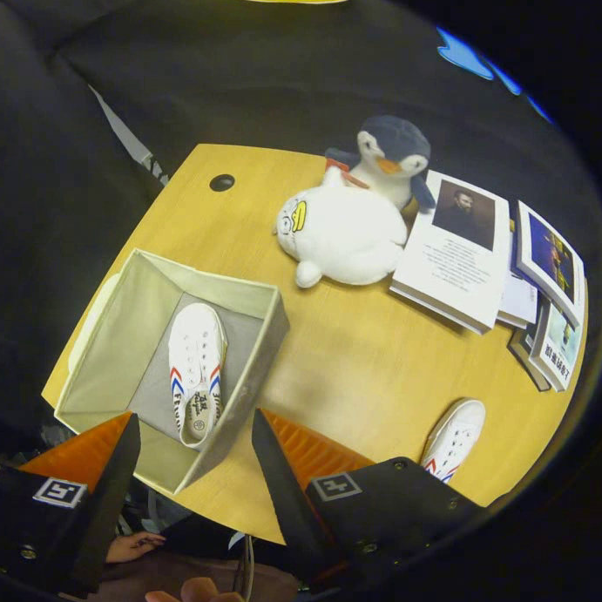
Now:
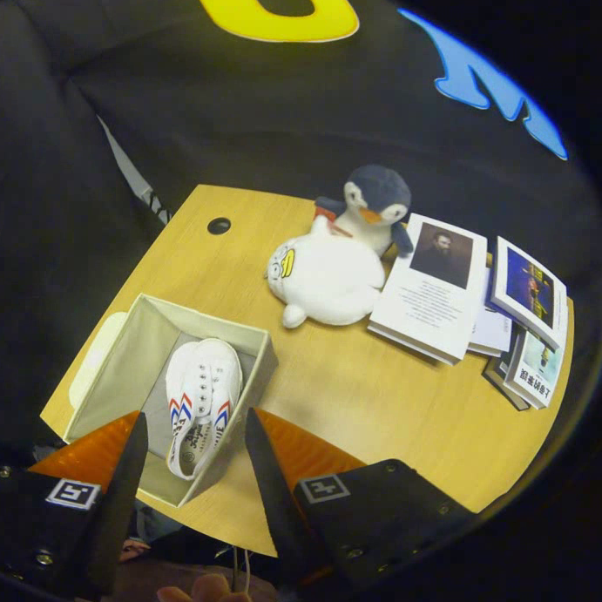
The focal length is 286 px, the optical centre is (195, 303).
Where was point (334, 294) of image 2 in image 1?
[352, 250]
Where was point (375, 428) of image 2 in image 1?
[396, 403]
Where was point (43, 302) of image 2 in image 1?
[42, 275]
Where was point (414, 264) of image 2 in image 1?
[436, 221]
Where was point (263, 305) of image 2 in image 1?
[273, 263]
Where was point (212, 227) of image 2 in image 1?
[214, 184]
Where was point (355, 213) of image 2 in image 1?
[370, 164]
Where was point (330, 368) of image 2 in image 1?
[349, 334]
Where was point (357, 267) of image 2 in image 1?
[376, 220]
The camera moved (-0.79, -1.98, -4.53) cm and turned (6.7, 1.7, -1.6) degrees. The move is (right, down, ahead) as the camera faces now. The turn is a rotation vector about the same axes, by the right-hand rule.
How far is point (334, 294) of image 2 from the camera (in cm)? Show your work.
Same point in image 1: (352, 250)
Lens distortion: too large to triangulate
Depth by eye ≈ 37.9 cm
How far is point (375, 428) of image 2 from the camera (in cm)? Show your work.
Same point in image 1: (396, 403)
Lens distortion: too large to triangulate
Depth by eye ≈ 33.2 cm
